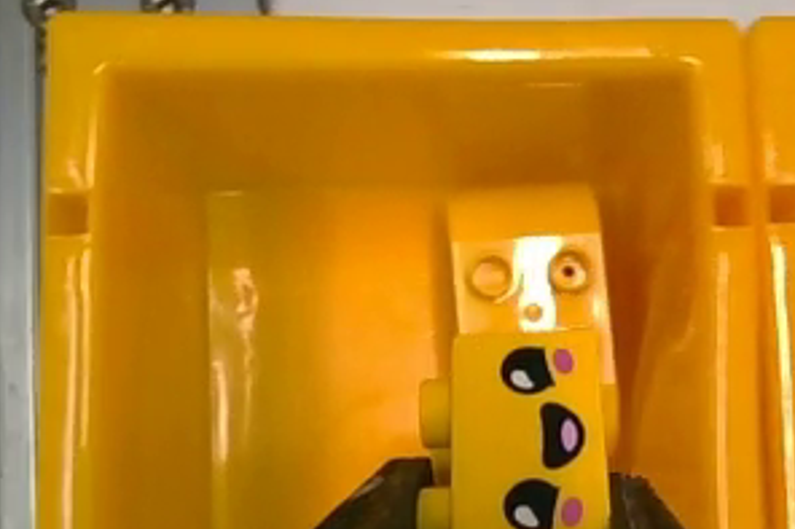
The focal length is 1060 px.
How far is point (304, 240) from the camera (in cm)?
24.8
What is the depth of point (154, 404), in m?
0.199
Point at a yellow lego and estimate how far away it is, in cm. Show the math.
Location: (517, 412)
Opposite edges: (449, 482), (608, 482)
Span in pixels = 608 − 449 = 159 px
True span ≈ 1.9 cm
Depth = focal length × true span / span in pixels = 1060 × 1.9 / 159 = 12.7 cm
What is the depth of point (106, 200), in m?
0.174
